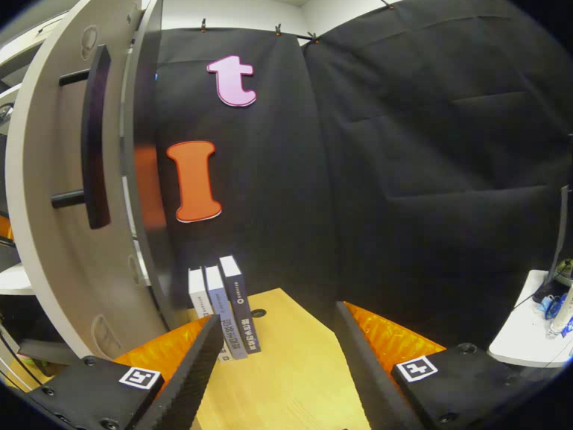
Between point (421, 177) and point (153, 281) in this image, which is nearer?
point (153, 281)

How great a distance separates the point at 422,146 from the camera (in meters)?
0.633

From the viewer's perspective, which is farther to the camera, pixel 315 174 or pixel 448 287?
pixel 315 174

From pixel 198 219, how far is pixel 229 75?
0.625 m

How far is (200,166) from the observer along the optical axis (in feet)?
2.299

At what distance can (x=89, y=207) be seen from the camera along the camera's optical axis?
0.274 ft

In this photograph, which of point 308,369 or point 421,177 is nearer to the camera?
point 308,369

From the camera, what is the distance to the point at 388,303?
2.544 ft

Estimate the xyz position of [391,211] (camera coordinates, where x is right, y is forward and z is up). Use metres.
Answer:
(0.358, 0.751, 0.013)

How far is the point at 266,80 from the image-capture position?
80.1 cm

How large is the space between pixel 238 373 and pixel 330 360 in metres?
0.198

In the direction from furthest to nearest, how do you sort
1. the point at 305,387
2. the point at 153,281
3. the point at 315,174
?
the point at 315,174 → the point at 305,387 → the point at 153,281

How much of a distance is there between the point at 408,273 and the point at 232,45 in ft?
3.995

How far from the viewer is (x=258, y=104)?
2.598ft

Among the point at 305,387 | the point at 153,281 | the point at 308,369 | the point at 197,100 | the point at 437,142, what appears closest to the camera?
the point at 153,281

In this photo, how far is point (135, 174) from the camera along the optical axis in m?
0.253

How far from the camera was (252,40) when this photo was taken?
771mm

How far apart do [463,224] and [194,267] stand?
2.826 ft

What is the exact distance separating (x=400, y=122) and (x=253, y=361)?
2.895 ft

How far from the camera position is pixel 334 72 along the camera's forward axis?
0.818 meters

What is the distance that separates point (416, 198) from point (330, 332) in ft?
1.708

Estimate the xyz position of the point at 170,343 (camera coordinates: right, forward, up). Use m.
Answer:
(-0.058, 0.095, -0.076)

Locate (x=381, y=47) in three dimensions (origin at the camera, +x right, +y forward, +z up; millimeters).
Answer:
(378, 627, 713)
